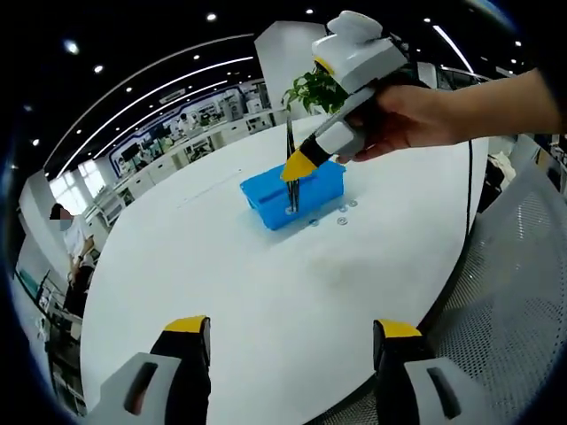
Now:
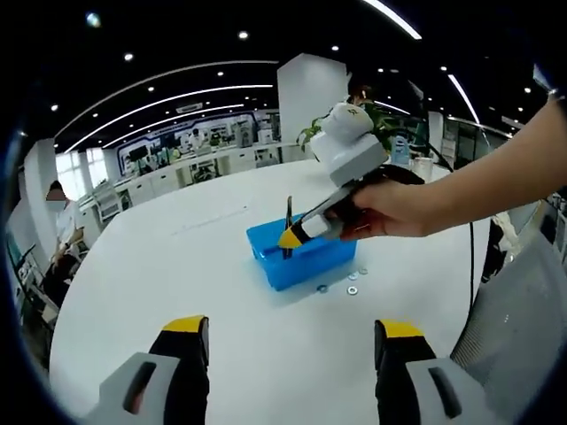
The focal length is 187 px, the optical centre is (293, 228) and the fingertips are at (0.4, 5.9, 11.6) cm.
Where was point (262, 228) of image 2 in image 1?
[256, 180]
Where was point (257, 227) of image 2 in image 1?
[250, 180]
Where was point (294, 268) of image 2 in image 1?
[287, 208]
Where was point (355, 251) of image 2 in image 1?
[344, 188]
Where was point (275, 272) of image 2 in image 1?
[270, 214]
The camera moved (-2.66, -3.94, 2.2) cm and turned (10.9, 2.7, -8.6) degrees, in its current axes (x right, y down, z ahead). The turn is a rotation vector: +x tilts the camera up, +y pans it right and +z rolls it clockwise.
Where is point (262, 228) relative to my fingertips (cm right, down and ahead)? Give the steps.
Match in image 1: (256, 180)
Lens distortion: too large to triangulate
Depth ≈ 33.5 cm
Right of the camera = (x − centre x) × depth ÷ focal length = (262 − 293) × 33.5 ÷ 187 = -5.6 cm
Down from the camera = (y − centre y) × depth ÷ focal length = (228 − 228) × 33.5 ÷ 187 = 0.0 cm
From the fingertips = (right, down, depth) − fingertips = (-5.6, 0.0, 33.5) − (0.4, 5.9, 11.6) = (-6.0, -5.9, 21.9) cm
Is that point where the fingertips would close? no
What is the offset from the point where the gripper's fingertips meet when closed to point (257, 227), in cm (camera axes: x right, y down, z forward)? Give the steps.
Match in image 1: (250, 180)
Lens distortion: too large to triangulate
Depth ≈ 32.9 cm
Right of the camera = (x − centre x) × depth ÷ focal length = (257 − 293) × 32.9 ÷ 187 = -6.3 cm
Down from the camera = (y − centre y) × depth ÷ focal length = (227 − 228) × 32.9 ÷ 187 = -0.2 cm
From the fingertips = (right, down, depth) − fingertips = (-6.3, -0.2, 32.9) − (0.4, 5.9, 11.6) = (-6.7, -6.1, 21.3) cm
Is that point where the fingertips would close? no
